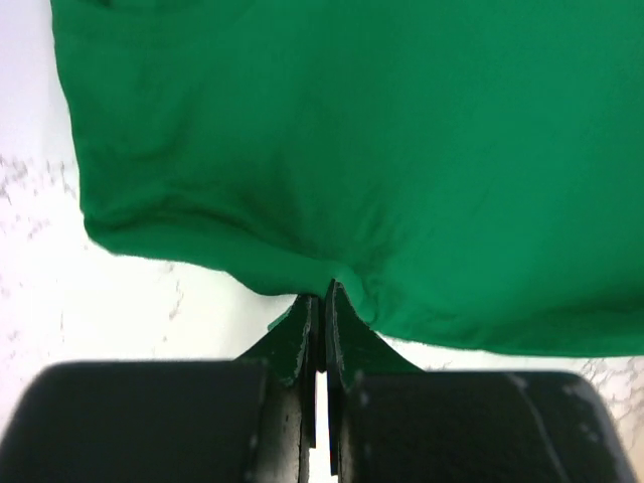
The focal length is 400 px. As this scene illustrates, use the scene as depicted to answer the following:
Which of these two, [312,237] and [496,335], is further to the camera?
[496,335]

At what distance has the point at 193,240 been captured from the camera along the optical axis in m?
0.25

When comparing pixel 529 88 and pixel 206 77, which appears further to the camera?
pixel 529 88

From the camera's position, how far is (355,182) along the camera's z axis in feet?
0.90

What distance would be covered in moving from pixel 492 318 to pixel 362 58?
234 millimetres

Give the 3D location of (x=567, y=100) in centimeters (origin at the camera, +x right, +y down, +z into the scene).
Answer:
(18.3, -10.9, 29.8)

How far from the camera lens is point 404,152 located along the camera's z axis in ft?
0.91

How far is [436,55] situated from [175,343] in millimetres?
270

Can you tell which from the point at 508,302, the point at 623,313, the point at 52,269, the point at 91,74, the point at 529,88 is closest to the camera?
the point at 91,74

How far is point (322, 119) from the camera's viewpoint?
25.7cm

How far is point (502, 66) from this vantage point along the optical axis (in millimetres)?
277

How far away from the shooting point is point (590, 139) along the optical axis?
1.026 ft

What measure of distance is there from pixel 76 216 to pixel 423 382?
10.61 inches

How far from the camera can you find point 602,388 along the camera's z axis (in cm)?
40.2

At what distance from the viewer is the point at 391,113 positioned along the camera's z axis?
0.875ft

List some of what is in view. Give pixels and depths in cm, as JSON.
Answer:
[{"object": "green cloth", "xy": [381, 141], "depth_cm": 27.0}]

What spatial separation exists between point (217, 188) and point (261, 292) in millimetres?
80

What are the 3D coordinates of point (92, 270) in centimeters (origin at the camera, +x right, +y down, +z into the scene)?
(-15.4, 1.8, 25.6)
